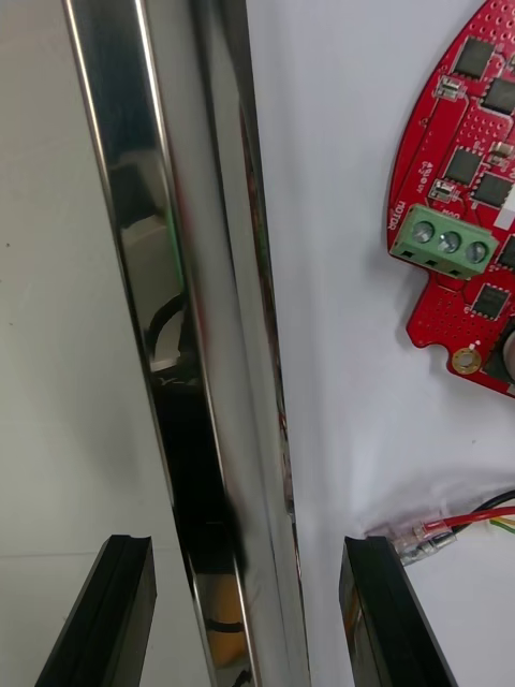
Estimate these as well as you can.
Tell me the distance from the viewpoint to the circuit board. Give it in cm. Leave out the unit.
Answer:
8.5
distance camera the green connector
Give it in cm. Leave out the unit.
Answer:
7.7
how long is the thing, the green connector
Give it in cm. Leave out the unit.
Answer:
1.6
